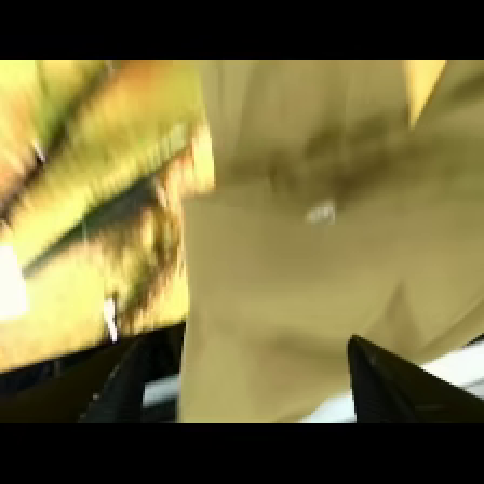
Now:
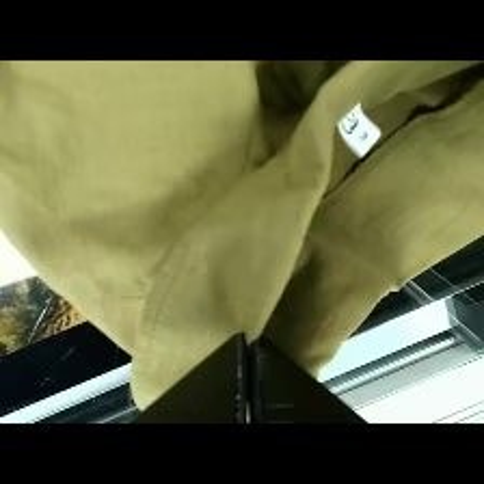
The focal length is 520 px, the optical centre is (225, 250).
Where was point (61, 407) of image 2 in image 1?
[158, 398]
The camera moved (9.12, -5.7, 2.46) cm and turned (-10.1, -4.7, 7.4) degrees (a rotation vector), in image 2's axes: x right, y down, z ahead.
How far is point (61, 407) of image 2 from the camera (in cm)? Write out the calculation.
Same point in image 1: (158, 398)
Lens distortion: small
Corrected for the turn = (158, 398) rotated by (10.1, 4.7, -7.4) degrees = (216, 307)
Shift in x = 216 - 61 = 155 px
Pixels from centre = 216 - 225 = -9 px
Depth = (focal length * move right - pixels from centre * move ahead) / shift = (520 * 9.12 - (-9) * 2.46) / 155 = (4742.4 - (-22.14)) / 155 = 4764.54 / 155 = 30.7 cm
